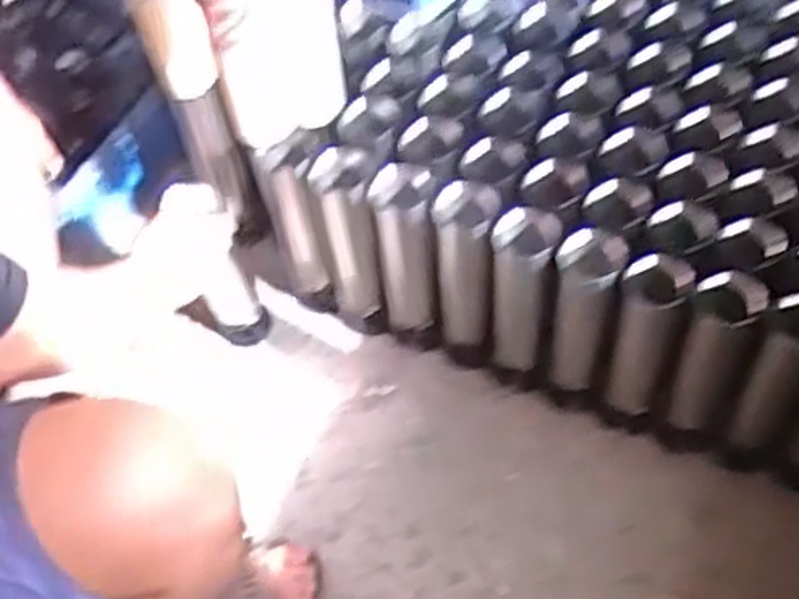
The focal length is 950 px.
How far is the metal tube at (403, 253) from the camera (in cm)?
117.8
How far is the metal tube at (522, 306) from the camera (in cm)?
115.3
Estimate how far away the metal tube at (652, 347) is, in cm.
110.1
